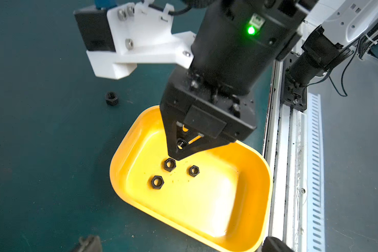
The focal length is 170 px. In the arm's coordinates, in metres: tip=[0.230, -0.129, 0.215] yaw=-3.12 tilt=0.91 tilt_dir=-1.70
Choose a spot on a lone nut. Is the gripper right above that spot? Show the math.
Lone nut: pixel (111, 99)
Spot straight below the gripper: (157, 236)
Error right in the image ~ -0.106 m
Error up in the image ~ 0.237 m
Image right, in the arm's axes = (cos(yaw), sin(yaw)) = (cos(-3.12), sin(-3.12)) = (-1.000, -0.022)
Image up, in the arm's axes = (-sin(yaw), cos(yaw)) = (0.022, -1.000)
Move = error right * image right + error up * image up = -0.106 * (-1.000, -0.022) + 0.237 * (0.022, -1.000) = (0.111, -0.235) m
Target = tip + move = (0.230, -0.129) + (0.111, -0.235) = (0.341, -0.364) m
Distance to move = sqrt(0.111**2 + (-0.235)**2) = 0.260 m
Lined up (within 0.02 m)? 0.260 >= 0.02, so no
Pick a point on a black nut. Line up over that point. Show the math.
Black nut: pixel (181, 144)
Spot straight below the gripper: (157, 236)
Error right in the image ~ 0.012 m
Error up in the image ~ 0.091 m
Image right, in the arm's axes = (cos(yaw), sin(yaw)) = (cos(-3.12), sin(-3.12)) = (-1.000, -0.022)
Image up, in the arm's axes = (-sin(yaw), cos(yaw)) = (0.022, -1.000)
Move = error right * image right + error up * image up = 0.012 * (-1.000, -0.022) + 0.091 * (0.022, -1.000) = (-0.010, -0.091) m
Target = tip + move = (0.230, -0.129) + (-0.010, -0.091) = (0.220, -0.220) m
Distance to move = sqrt((-0.010)**2 + (-0.091)**2) = 0.092 m
Lined up already (within 0.02 m)? 0.092 >= 0.02, so no
